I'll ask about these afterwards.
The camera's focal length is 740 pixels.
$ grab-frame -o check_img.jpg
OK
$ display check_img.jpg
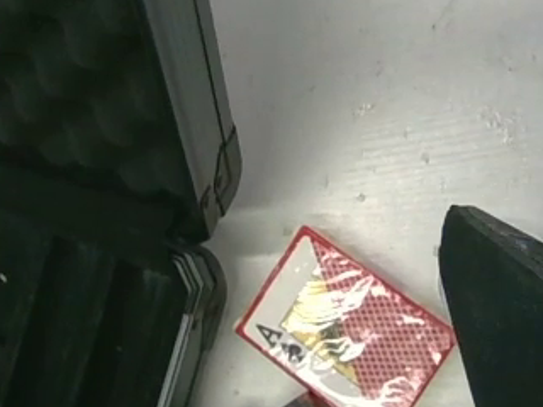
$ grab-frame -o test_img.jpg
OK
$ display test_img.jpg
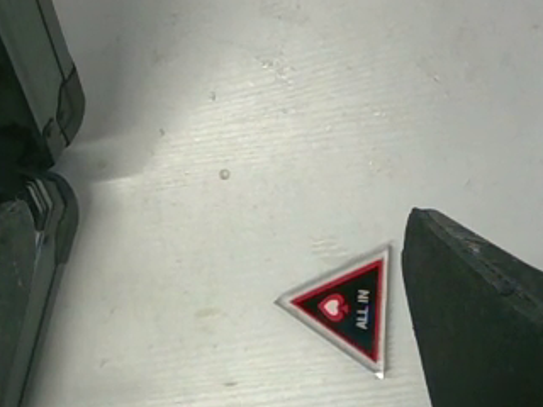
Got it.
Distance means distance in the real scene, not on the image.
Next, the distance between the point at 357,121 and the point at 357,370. About 138 mm, straight-line.
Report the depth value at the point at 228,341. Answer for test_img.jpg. I'd say 433 mm.
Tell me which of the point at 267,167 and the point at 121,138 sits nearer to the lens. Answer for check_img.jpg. The point at 121,138, it seems.
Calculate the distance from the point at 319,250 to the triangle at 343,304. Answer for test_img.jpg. It's about 32 mm.
